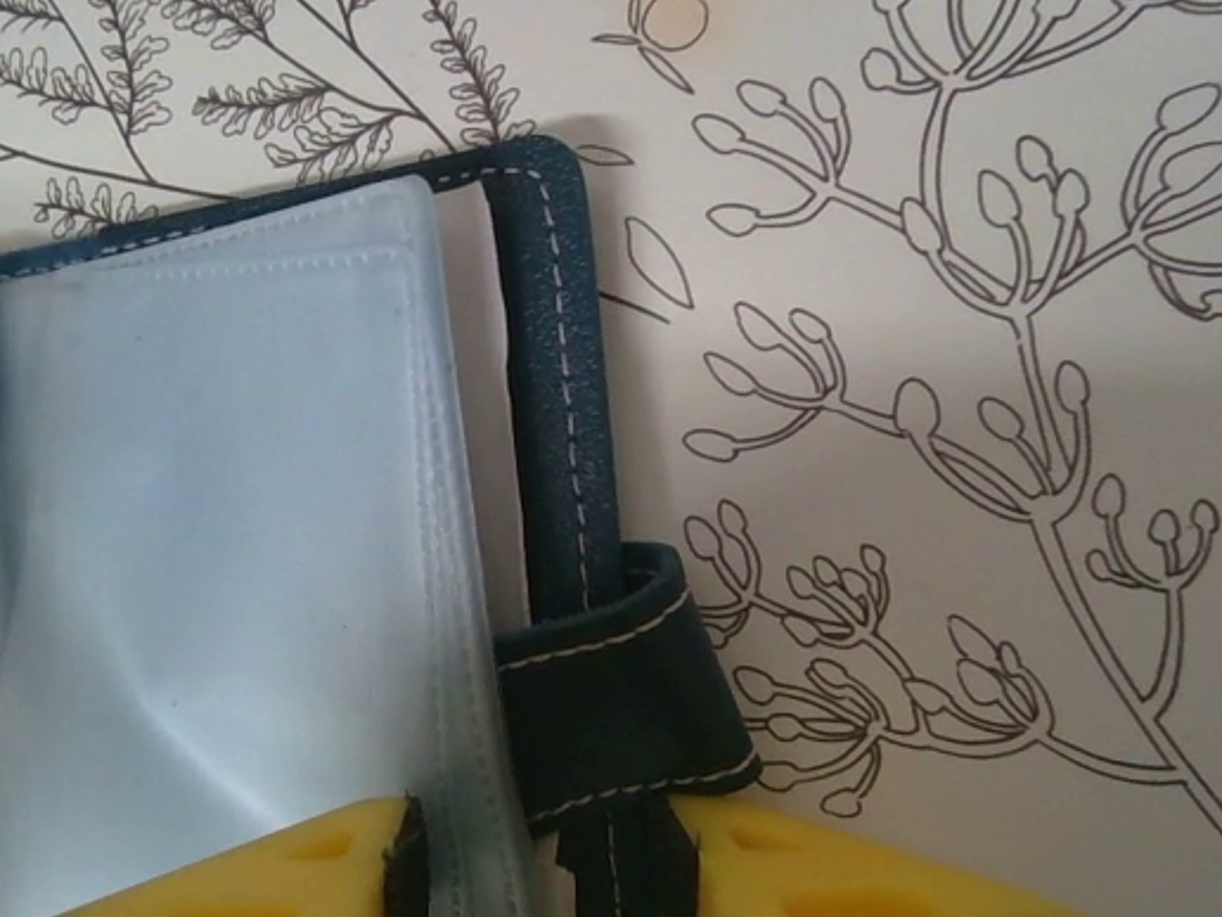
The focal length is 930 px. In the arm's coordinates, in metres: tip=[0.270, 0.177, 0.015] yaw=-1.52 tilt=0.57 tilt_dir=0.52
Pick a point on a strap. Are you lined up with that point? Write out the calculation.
Strap: at (628, 690)
Where the gripper would land: (542, 837)
Error right in the image ≈ 0.011 m
Error up in the image ≈ 0.015 m
Image right, in the arm's axes = (cos(yaw), sin(yaw)) = (cos(-1.52), sin(-1.52)) = (0.051, -0.999)
Image up, in the arm's axes = (-sin(yaw), cos(yaw)) = (0.999, 0.051)
Move = error right * image right + error up * image up = 0.011 * (0.051, -0.999) + 0.015 * (0.999, 0.051) = (0.016, -0.010) m
New position = tip + move = (0.270, 0.177) + (0.016, -0.010) = (0.286, 0.167) m
Distance to move = sqrt(0.016^2 + (-0.010)^2) = 0.019 m
Lined up (within 0.02 m)? 0.019 < 0.02, so yes
